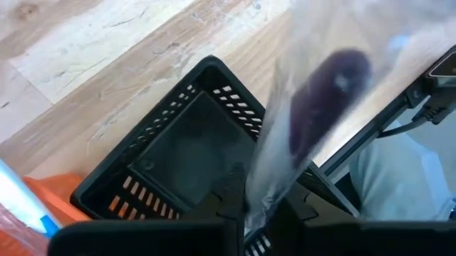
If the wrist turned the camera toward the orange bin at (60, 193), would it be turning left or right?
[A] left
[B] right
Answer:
[A]
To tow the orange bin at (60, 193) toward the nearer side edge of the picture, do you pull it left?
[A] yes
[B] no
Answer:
[A]
